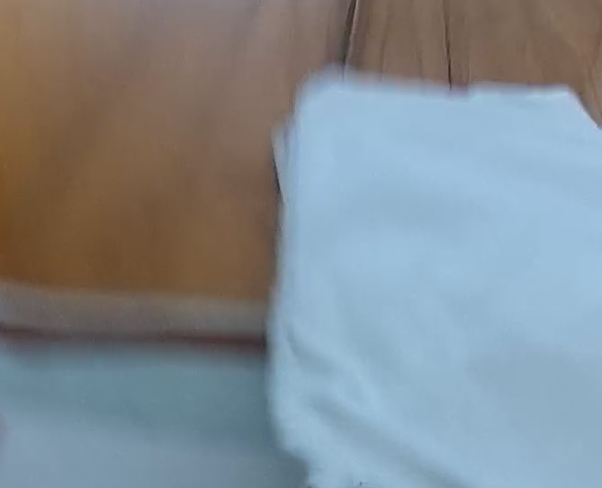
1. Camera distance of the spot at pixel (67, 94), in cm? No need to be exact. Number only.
34
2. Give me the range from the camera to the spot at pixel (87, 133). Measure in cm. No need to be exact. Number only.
32
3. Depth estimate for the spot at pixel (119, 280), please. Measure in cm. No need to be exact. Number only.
26
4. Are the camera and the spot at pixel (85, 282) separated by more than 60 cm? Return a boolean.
False
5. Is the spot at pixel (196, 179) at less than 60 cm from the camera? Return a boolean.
True
